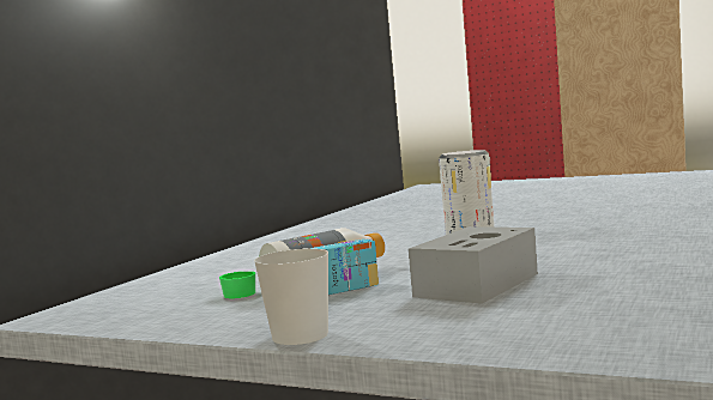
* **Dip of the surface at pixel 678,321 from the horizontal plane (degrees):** 0
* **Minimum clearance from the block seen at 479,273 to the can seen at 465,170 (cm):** 14.4
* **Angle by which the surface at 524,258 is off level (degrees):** 90
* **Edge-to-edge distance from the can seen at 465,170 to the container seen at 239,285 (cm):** 29.0
